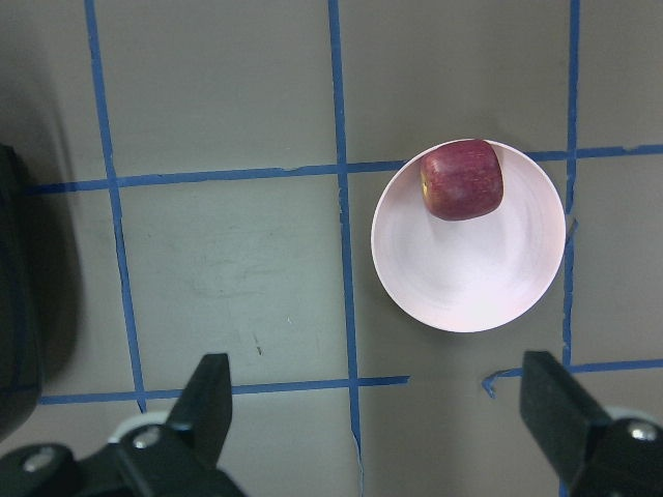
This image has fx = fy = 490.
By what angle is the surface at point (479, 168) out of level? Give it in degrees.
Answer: 17
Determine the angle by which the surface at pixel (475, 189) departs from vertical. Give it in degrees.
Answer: 81
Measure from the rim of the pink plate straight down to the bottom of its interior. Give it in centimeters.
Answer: 2.4
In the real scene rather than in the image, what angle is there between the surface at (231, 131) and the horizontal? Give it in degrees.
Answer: 0
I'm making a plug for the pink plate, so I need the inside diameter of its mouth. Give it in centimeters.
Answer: 18.4
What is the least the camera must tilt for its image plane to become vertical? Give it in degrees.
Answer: 80
